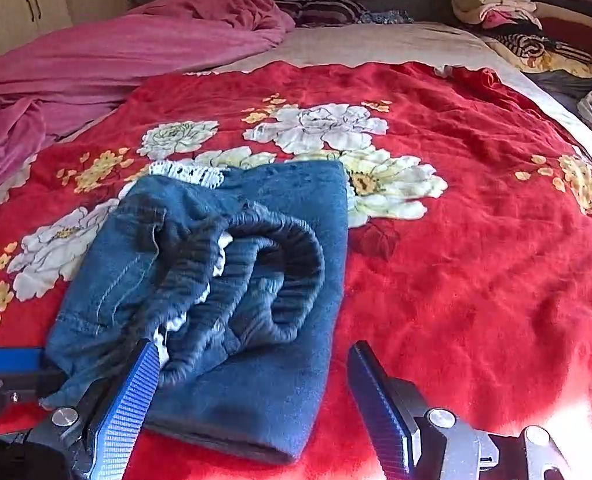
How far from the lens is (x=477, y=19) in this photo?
1284mm

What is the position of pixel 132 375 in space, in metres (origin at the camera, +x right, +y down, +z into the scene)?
(-0.045, 0.038, 0.087)

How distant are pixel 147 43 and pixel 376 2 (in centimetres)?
150.1

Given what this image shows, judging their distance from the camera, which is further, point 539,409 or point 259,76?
point 259,76

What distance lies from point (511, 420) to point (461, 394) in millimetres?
32

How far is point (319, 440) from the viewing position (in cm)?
15.1

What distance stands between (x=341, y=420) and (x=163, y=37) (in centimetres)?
93.2

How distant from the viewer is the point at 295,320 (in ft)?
0.599

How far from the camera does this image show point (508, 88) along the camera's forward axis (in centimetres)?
49.9

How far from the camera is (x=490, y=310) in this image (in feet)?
0.629

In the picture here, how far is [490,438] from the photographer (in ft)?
0.232

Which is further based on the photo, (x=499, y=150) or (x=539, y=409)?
(x=499, y=150)

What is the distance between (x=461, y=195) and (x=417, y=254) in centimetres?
9.6

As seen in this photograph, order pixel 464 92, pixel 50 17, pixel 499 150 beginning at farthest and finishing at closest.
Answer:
1. pixel 50 17
2. pixel 464 92
3. pixel 499 150

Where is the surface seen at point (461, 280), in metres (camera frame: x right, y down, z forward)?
(0.108, 0.025, 0.213)

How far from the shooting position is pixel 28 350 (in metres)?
0.171

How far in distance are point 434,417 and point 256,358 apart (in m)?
0.113

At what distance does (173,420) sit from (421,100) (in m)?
0.509

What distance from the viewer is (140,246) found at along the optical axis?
0.680 ft

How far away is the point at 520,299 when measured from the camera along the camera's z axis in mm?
196

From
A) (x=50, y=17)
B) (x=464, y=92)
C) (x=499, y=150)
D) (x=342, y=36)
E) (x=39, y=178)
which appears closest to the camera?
(x=499, y=150)

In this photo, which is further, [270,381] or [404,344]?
[404,344]

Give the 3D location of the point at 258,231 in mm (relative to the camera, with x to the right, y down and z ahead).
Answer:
(-21, -5, 195)
